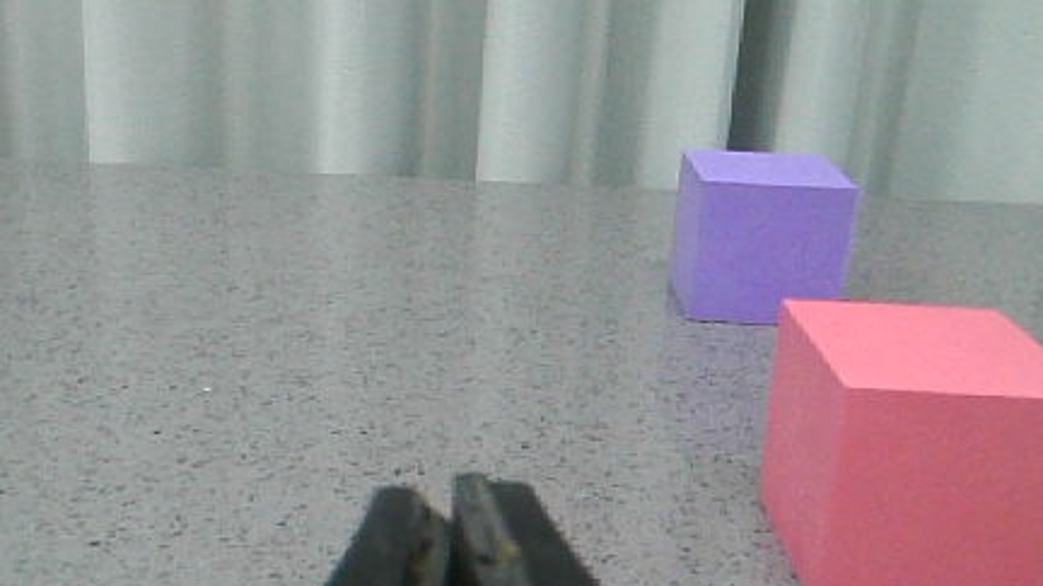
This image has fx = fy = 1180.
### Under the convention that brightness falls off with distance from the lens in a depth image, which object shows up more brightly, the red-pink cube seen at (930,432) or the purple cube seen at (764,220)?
The red-pink cube

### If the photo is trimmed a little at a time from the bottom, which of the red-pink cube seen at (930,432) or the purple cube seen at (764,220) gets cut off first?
The red-pink cube

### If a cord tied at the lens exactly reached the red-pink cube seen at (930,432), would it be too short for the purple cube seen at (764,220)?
Yes

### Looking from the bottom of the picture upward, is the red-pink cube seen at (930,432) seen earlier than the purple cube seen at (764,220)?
Yes

